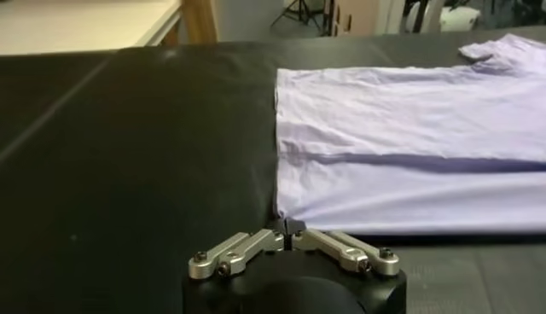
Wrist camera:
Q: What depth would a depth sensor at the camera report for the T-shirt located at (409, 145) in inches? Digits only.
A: 12
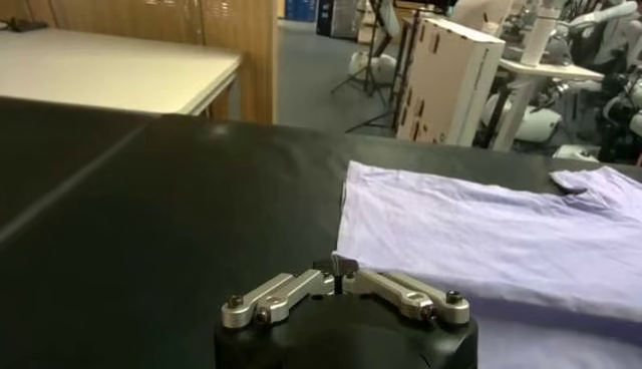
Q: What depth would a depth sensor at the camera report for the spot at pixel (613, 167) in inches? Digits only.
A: 23
